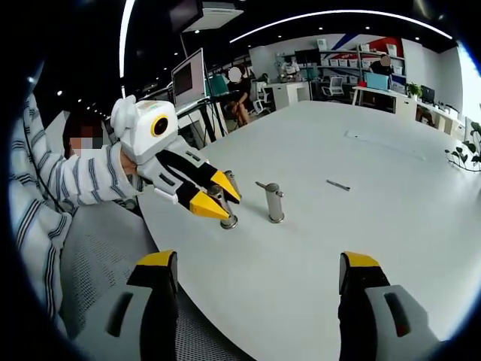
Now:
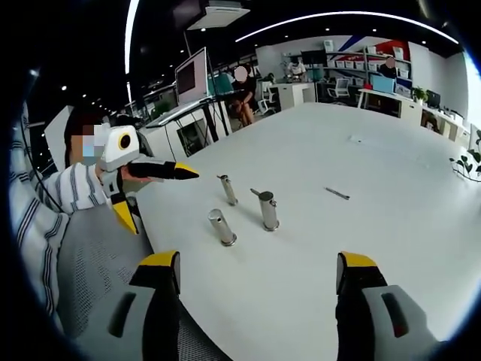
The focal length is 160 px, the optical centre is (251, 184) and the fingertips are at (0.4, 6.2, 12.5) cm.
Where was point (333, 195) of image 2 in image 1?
[334, 187]
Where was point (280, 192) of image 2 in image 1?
[284, 185]
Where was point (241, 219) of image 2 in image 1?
[246, 212]
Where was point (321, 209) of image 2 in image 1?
[323, 201]
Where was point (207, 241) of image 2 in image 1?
[213, 234]
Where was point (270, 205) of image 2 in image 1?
[276, 196]
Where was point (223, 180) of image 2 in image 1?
[227, 175]
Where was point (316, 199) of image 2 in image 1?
[318, 192]
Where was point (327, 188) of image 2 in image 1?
[328, 180]
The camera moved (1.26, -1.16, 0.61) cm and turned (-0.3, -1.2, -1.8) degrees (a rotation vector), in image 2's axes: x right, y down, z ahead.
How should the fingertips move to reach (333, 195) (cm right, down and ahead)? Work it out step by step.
Match in image 1: (334, 187)
Lens distortion: small
Corrected for the turn = (334, 187) rotated by (0.3, 1.2, 1.8) degrees = (338, 189)
Parallax in y = 189 - 195 = -6 px, too small to triangulate
Estimated depth ≈ 26.7 cm
Right of the camera ≈ 15.2 cm
Down from the camera ≈ 2.0 cm
Offset = (right, down, depth) - fingertips = (15.2, 2.0, 26.7) - (0.4, 6.2, 12.5) = (14.8, -4.2, 14.2) cm
Between the fingers? no
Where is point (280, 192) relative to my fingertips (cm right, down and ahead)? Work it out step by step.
Match in image 1: (284, 185)
Lens distortion: small
Corrected for the turn = (284, 185) rotated by (0.3, 1.2, 1.8) degrees = (287, 185)
Parallax in x = 287 - 280 = 7 px, too small to triangulate
Estimated depth ≈ 30.3 cm
Right of the camera ≈ 5.7 cm
Down from the camera ≈ 1.7 cm
Offset = (right, down, depth) - fingertips = (5.7, 1.7, 30.3) - (0.4, 6.2, 12.5) = (5.3, -4.5, 17.8) cm
Between the fingers? no
